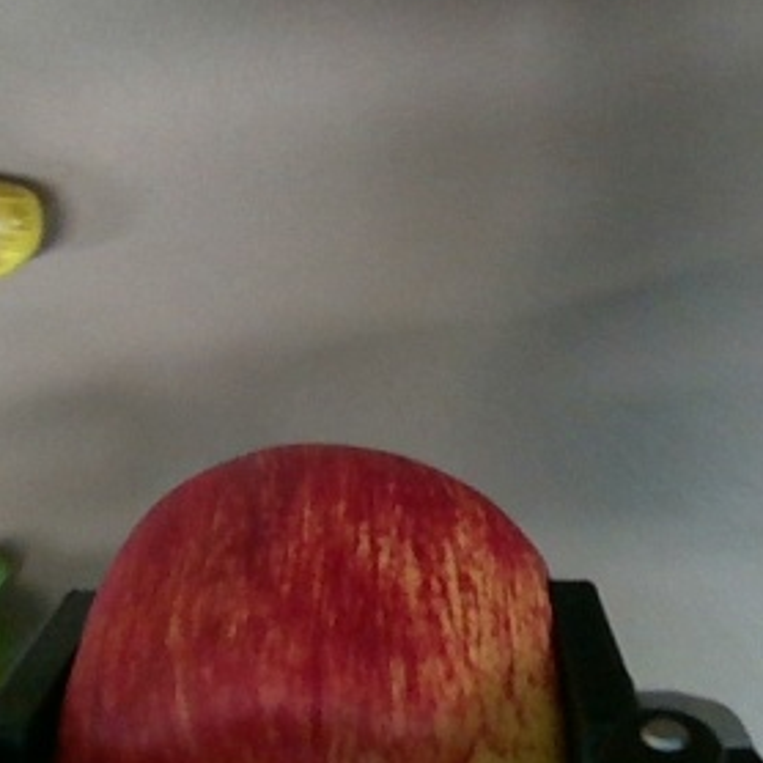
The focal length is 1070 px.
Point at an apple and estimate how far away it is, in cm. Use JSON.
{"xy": [314, 687], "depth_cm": 11.5}
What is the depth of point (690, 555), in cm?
21.7
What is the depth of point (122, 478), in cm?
21.3
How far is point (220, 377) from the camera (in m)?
0.200
